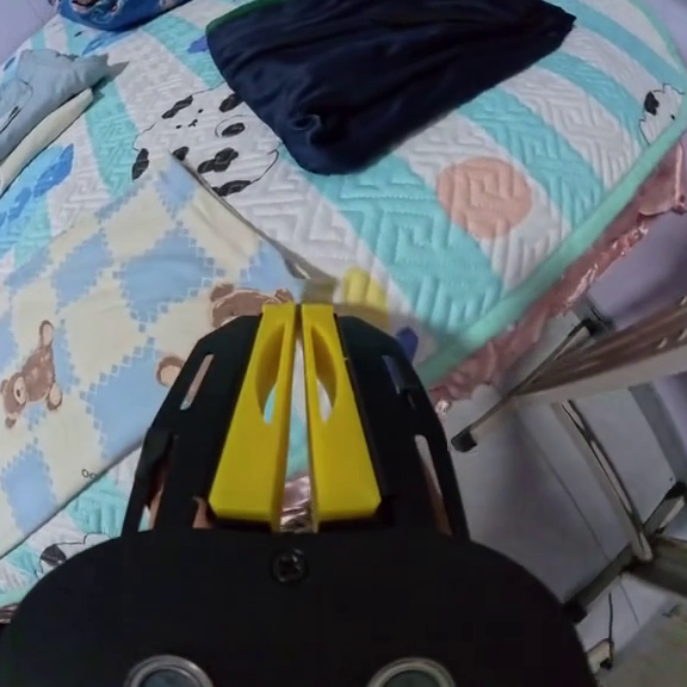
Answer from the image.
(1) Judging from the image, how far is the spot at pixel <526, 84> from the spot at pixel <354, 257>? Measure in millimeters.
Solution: About 234 millimeters
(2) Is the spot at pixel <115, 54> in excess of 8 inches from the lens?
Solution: Yes
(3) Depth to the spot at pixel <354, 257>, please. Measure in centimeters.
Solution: About 18.9 centimeters
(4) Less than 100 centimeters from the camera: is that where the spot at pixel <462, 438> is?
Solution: Yes
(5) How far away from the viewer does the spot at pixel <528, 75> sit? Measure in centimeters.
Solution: About 21.7 centimeters
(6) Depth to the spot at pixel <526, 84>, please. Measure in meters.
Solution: About 0.215 meters
